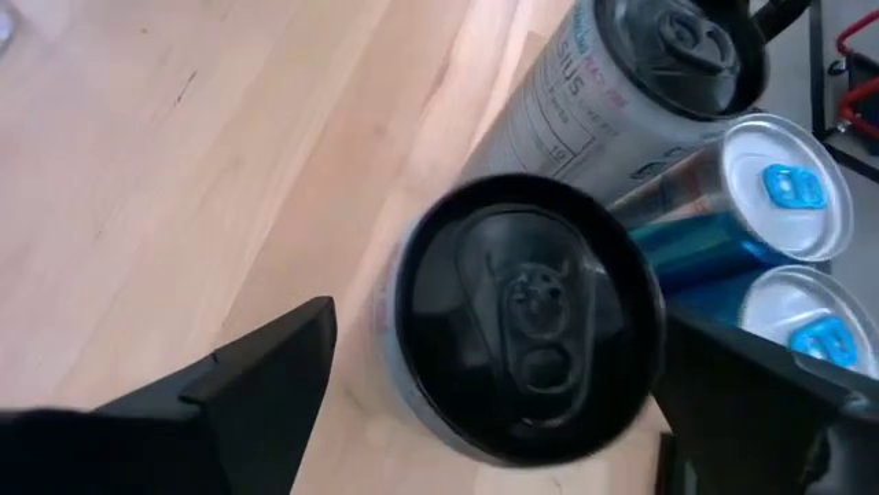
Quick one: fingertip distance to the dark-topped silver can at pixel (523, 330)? ~23 millimetres
